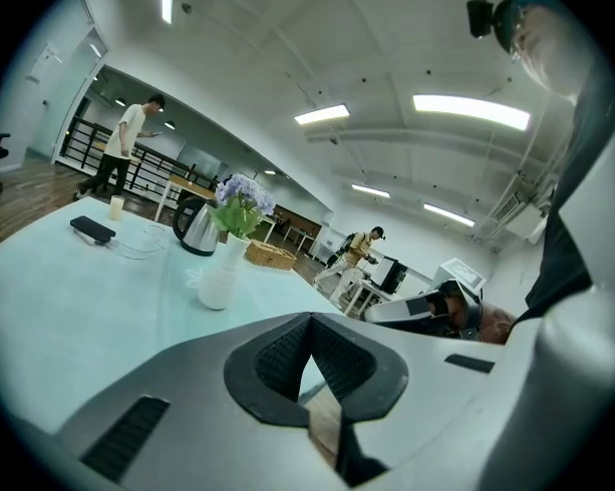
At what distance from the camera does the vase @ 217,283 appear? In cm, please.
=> Roughly 31.7 centimetres.
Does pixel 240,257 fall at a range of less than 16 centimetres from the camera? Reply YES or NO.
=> NO
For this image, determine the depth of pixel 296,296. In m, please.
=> Roughly 0.670 metres from the viewpoint.
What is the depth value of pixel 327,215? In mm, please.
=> 5952 millimetres.
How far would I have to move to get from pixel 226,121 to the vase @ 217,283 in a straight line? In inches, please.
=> I get 157.0 inches.
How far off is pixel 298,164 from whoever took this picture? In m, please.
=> Depth: 4.292 metres.
